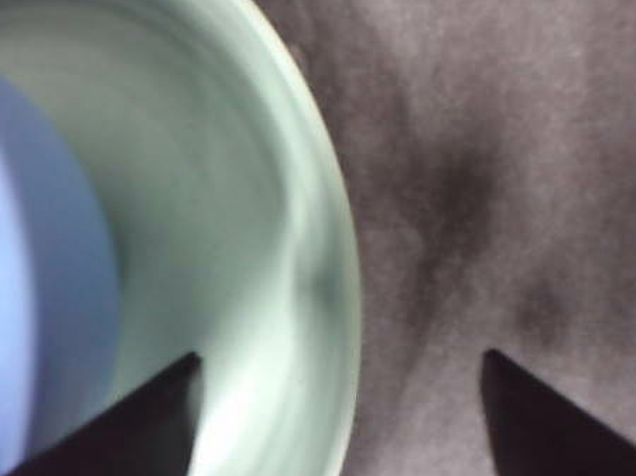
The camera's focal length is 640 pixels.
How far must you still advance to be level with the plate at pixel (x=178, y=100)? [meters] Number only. 0.062
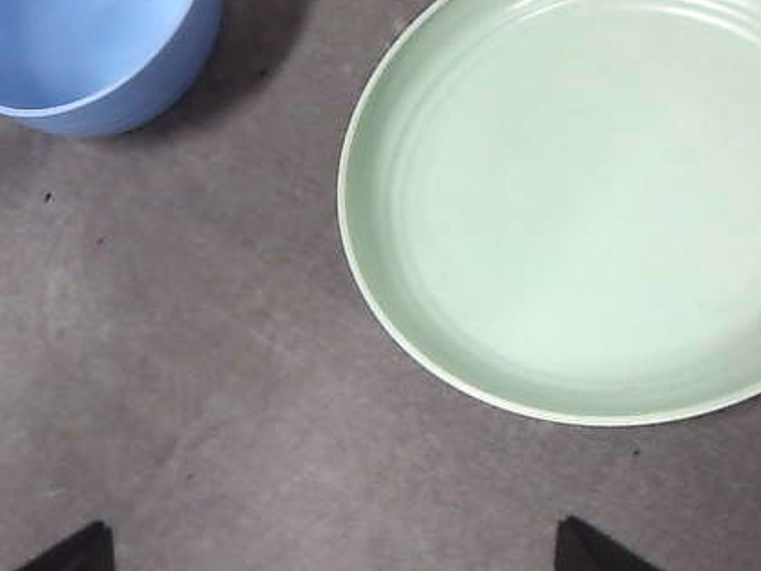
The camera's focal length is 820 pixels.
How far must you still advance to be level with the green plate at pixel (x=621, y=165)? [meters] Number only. 0.221
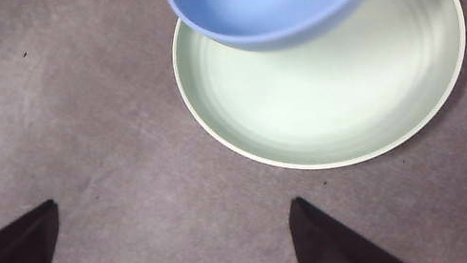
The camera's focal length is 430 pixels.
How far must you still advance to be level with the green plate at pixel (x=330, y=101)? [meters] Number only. 0.191
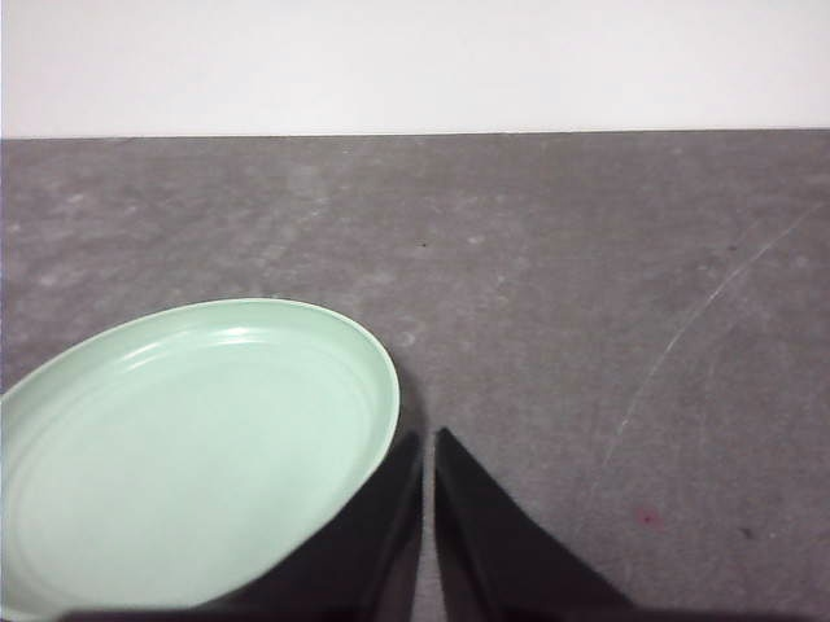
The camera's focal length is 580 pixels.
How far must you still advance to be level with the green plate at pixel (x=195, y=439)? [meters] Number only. 0.147
